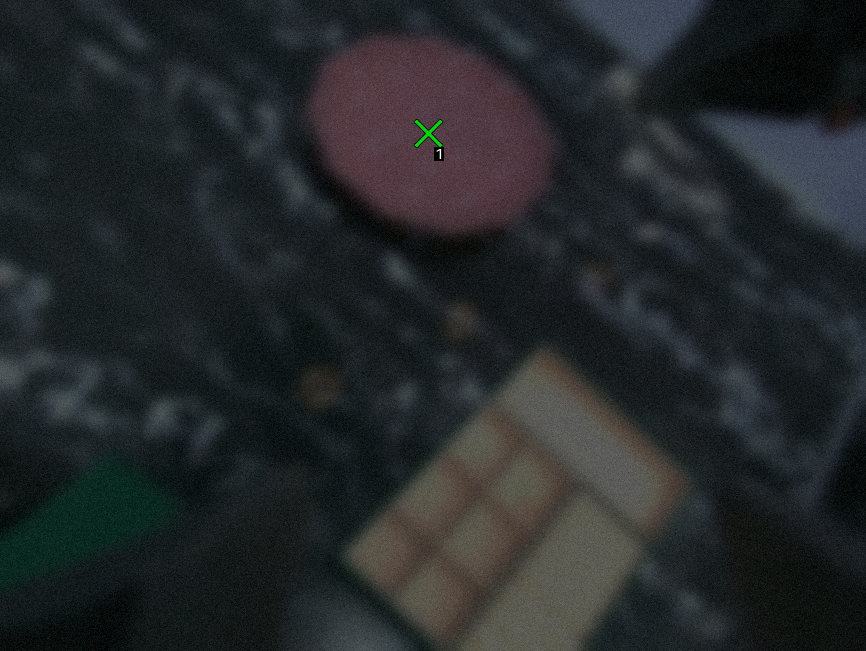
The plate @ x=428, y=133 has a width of 19.5cm.
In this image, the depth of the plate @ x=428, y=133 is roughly 57.4cm.
